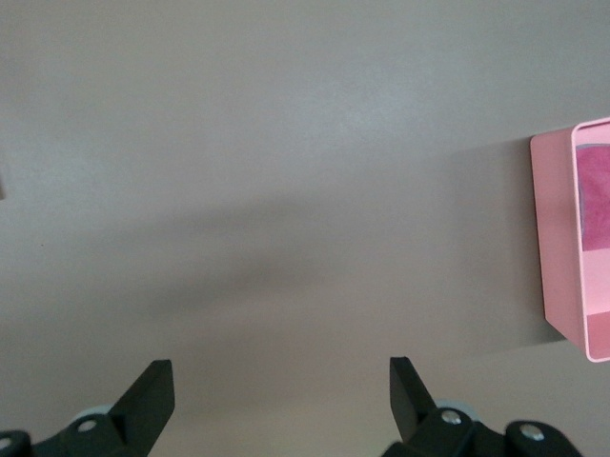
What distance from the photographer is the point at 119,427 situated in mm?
112

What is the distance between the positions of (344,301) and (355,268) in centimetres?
5.5

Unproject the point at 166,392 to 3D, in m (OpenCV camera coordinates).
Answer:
(-0.055, 0.064, 0.144)

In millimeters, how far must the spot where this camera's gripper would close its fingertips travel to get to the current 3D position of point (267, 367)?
470

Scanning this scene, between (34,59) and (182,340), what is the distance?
461 millimetres

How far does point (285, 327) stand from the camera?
1.927 ft

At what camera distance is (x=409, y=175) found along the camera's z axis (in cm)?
54.3

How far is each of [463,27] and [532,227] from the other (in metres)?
0.31

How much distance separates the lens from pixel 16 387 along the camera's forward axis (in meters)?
0.61

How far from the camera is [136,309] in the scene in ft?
1.91

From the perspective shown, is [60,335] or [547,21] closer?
[547,21]

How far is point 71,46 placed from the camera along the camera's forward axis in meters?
0.51

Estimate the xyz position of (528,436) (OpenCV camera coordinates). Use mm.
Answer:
(57, 53, 94)

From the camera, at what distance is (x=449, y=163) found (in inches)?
21.25

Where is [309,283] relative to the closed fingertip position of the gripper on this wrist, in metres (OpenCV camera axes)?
(0.014, 0.023, 0.410)

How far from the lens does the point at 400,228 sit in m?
0.56

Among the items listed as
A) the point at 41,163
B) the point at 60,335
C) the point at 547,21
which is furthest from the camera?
the point at 60,335

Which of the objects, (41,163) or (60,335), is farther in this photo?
(60,335)

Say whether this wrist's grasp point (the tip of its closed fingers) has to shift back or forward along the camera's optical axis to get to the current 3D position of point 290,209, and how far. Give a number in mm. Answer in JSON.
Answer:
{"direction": "forward", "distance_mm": 388}

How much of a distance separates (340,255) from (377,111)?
8.57 inches

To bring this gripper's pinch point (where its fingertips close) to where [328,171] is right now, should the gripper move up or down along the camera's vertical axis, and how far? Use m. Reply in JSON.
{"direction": "up", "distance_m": 0.145}

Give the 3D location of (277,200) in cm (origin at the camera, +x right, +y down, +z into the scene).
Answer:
(-4.4, -4.4, 54.9)

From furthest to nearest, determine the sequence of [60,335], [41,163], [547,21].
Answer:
[60,335], [41,163], [547,21]

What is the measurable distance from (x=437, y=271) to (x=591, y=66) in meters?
0.36

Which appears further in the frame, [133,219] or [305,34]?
[133,219]

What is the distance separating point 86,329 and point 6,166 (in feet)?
0.90

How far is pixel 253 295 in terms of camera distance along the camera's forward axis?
0.58 metres
